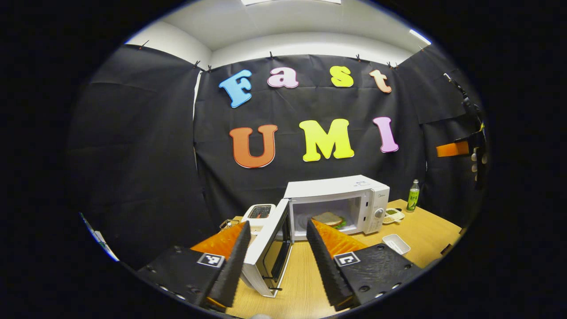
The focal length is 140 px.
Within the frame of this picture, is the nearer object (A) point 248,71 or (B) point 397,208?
(B) point 397,208

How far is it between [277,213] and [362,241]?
1.246ft

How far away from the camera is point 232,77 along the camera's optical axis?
839mm

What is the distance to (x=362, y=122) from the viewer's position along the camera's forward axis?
0.825 m

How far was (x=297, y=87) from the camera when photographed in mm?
857

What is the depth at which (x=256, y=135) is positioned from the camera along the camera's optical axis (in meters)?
0.859

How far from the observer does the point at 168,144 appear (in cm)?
61.8

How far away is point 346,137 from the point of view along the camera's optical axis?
845 millimetres

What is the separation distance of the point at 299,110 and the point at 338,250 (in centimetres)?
90.6

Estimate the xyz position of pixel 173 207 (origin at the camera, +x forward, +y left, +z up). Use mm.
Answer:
(605, 628, -305)

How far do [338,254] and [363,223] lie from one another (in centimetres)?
52.1

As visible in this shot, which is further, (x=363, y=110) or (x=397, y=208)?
(x=363, y=110)

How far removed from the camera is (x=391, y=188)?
0.764 meters

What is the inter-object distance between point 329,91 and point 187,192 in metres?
1.208

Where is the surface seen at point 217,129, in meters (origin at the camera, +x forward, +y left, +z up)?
(0.833, 0.418, 0.238)

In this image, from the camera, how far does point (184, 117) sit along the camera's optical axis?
714 millimetres

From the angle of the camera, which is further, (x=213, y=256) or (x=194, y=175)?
(x=194, y=175)
